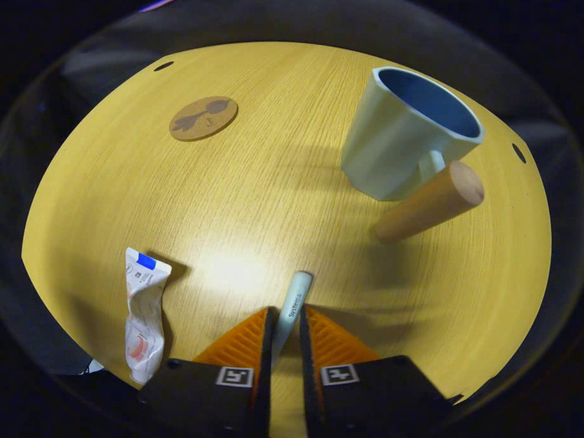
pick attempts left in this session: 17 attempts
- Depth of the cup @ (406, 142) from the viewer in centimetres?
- 9.6 cm
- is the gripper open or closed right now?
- it's mostly closed, with just a narrow gap between the fingers.
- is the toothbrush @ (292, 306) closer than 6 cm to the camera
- No
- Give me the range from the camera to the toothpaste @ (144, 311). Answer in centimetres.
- 11.8 cm
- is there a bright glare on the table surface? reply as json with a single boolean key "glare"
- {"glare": true}
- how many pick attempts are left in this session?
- there are 17 attempts left.
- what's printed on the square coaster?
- the coaster's round, with a dark leafy-looking print
